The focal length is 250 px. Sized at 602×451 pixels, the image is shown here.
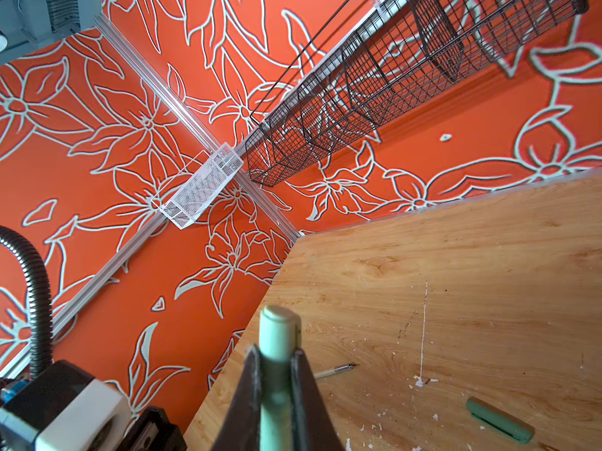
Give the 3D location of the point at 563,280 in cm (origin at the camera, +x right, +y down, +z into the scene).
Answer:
(34.4, 6.8, 37.2)

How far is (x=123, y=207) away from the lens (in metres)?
0.680

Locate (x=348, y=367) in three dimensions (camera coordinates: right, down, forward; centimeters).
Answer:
(8.4, 24.1, 47.7)

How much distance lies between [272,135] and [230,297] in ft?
1.688

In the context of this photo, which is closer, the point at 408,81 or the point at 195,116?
the point at 408,81

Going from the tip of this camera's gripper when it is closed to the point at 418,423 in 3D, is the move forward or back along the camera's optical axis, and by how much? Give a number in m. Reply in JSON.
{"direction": "forward", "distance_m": 0.265}

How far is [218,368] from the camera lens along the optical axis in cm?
78.2

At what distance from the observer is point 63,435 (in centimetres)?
10.5

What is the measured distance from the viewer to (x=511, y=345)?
0.358m

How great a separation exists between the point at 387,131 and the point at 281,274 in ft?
1.799

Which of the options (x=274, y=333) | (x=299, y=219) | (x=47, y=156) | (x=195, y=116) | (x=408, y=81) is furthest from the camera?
(x=299, y=219)

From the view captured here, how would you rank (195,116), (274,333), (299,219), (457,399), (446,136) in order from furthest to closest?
(299,219)
(195,116)
(446,136)
(457,399)
(274,333)

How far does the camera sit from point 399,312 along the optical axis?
0.496 metres

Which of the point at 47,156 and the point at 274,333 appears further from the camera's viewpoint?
the point at 47,156

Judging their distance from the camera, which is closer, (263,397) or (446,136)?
(263,397)

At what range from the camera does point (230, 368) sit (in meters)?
0.728

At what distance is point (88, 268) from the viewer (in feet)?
1.999

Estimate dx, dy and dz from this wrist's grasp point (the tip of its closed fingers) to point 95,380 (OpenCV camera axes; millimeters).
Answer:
(-101, 29, 30)

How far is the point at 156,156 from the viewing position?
0.760 m

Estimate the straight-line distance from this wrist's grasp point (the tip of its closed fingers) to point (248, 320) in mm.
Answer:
842

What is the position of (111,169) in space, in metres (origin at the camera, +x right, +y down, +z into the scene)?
(-0.546, -0.151, 0.675)

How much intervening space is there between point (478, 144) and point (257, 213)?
692 millimetres

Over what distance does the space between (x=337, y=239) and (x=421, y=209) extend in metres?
0.259

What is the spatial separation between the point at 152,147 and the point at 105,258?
0.341 m

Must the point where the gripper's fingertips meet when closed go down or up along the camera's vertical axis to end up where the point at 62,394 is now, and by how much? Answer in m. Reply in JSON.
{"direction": "down", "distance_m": 0.030}

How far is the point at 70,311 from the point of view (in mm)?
561

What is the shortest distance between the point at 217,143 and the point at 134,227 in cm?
37.3
